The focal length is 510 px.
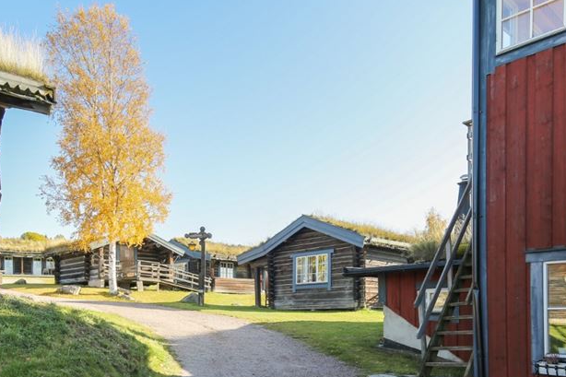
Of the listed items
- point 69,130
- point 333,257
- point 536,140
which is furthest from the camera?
point 69,130

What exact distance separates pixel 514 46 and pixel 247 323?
10534 mm

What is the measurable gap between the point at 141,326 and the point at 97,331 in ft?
14.6

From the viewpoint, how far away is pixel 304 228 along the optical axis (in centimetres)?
2106

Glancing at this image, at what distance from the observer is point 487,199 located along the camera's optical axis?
7.21 metres

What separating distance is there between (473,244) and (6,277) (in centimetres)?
3567

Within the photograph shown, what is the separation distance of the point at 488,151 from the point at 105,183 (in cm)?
1897

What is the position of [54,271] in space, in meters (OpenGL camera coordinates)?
(-15.85, -5.96, -35.81)

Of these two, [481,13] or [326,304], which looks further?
[326,304]

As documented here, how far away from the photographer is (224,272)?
35.2 meters

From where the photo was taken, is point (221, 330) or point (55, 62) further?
point (55, 62)

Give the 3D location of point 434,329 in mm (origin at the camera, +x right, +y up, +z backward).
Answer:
(2512, -2347, -8094)

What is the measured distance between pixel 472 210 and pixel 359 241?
35.6 feet

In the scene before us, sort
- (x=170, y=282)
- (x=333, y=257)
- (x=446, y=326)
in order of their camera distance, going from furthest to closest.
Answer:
(x=170, y=282) > (x=333, y=257) > (x=446, y=326)

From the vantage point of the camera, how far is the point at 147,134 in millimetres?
24047

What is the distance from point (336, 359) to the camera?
9511 millimetres

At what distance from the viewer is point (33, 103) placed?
28.1 feet

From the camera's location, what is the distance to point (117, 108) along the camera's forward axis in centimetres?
2391

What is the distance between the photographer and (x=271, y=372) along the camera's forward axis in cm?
821

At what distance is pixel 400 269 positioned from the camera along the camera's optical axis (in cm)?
987

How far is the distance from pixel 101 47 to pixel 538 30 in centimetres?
2120

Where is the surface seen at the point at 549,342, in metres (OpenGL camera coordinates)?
(3.37, -1.95, -6.09)
